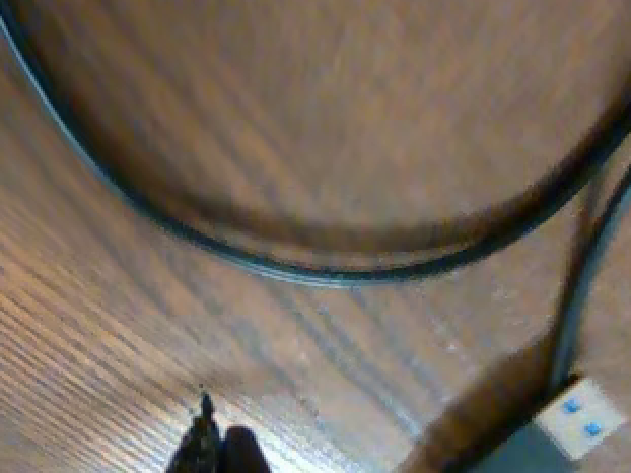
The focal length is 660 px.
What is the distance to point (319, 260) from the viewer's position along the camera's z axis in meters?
0.126

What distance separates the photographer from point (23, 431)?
0.397 feet

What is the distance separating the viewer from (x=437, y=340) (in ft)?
0.453

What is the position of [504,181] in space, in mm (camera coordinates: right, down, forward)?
(36, -11, 131)

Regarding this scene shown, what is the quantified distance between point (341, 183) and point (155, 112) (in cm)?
3.6

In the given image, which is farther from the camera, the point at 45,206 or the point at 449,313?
the point at 449,313

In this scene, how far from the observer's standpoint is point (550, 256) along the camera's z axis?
13.9 centimetres

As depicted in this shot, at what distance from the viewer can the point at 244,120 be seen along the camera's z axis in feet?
0.378

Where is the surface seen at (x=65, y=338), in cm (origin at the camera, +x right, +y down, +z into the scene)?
(-4.6, 1.9, 11.8)

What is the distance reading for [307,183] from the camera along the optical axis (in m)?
0.121

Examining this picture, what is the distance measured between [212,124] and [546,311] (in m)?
0.079

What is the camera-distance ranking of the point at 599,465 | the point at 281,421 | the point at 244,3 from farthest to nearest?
the point at 599,465, the point at 281,421, the point at 244,3

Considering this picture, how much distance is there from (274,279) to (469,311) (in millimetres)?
41

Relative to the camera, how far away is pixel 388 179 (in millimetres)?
125

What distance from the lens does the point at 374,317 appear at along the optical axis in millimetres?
133

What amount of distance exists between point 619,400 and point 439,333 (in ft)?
0.158

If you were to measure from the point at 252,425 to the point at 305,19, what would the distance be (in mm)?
79

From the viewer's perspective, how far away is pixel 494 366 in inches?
5.65

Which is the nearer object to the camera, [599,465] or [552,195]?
[552,195]

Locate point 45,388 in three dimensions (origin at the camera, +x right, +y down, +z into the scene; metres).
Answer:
(-0.051, 0.029, 0.120)

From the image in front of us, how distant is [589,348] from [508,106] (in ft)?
0.186

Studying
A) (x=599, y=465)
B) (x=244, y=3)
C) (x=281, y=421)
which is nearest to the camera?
(x=244, y=3)

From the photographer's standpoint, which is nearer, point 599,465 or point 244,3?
point 244,3
